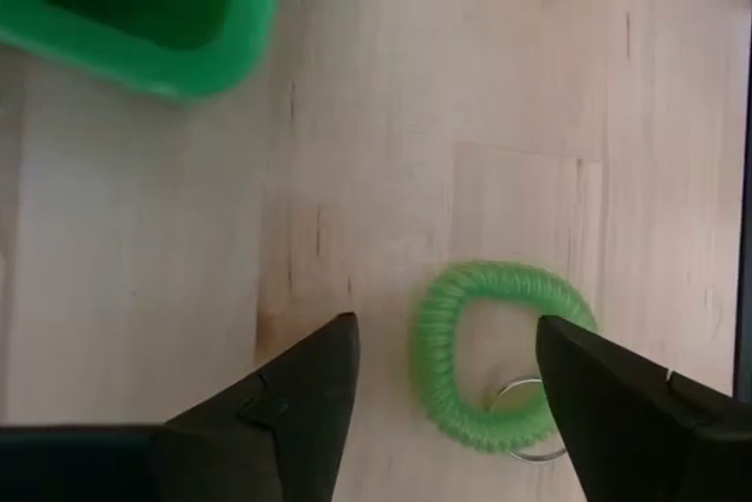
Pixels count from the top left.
Find: distance between gripper tips and the green basket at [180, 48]. 8.4 cm.
